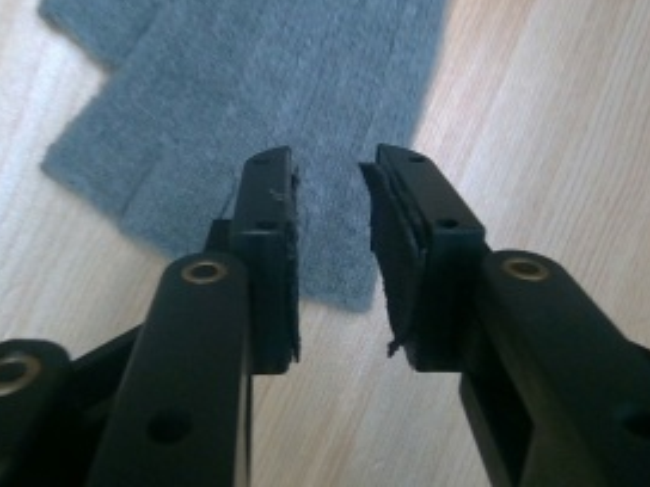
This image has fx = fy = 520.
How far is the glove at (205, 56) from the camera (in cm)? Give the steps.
Physical size ≈ 10.8 cm
Opposite edges: (42, 11), (417, 114)
Size in pixels = √((417 − 42)² + (114 − 11)²) = 389 px
Depth = focal length × physical size ÷ size in pixels = 520 × 10.8 ÷ 389 = 14.4 cm
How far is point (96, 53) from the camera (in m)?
0.141
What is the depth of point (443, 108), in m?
0.157
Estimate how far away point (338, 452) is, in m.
0.143
